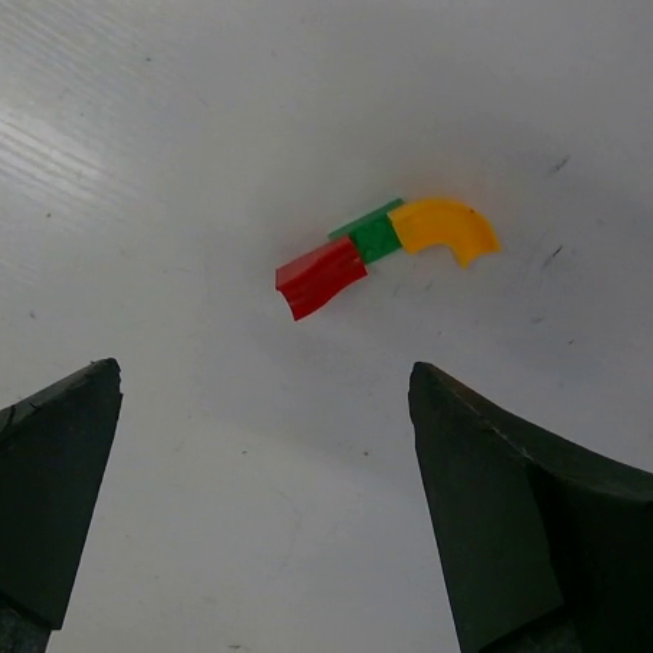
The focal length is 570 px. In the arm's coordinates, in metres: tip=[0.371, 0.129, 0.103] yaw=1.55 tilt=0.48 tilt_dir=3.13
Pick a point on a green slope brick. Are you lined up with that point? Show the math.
Green slope brick: pixel (372, 234)
Spot straight below the gripper: (271, 272)
Gap right in the picture ≈ 0.039 m
Gap up in the picture ≈ 0.015 m
Picture right, in the arm's axes = (cos(yaw), sin(yaw)) = (cos(1.55), sin(1.55)) = (0.021, 1.000)
Picture up, in the arm's axes = (-sin(yaw), cos(yaw)) = (-1.000, 0.021)
Move = gap right × picture right + gap up × picture up = 0.039 × (0.021, 1.000) + 0.015 × (-1.000, 0.021) = (-0.014, 0.039) m
New position = tip + move = (0.371, 0.129) + (-0.014, 0.039) = (0.357, 0.168) m
Length of the move = √((-0.014)² + 0.039²) = 0.041 m
Lined up (within 0.02 m)? 0.041 ≥ 0.02, so no
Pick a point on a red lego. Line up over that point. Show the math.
Red lego: pixel (323, 271)
Spot straight below the gripper: (271, 272)
Gap right in the picture ≈ 0.020 m
Gap up in the picture ≈ 0.002 m
Picture right, in the arm's axes = (cos(yaw), sin(yaw)) = (cos(1.55), sin(1.55)) = (0.021, 1.000)
Picture up, in the arm's axes = (-sin(yaw), cos(yaw)) = (-1.000, 0.021)
Move = gap right × picture right + gap up × picture up = 0.020 × (0.021, 1.000) + 0.002 × (-1.000, 0.021) = (-0.002, 0.020) m
New position = tip + move = (0.371, 0.129) + (-0.002, 0.020) = (0.369, 0.149) m
Length of the move = √((-0.002)² + 0.020²) = 0.02010 m
Lined up before the move (within 0.02 m)? 0.02010 ≥ 0.02, so no
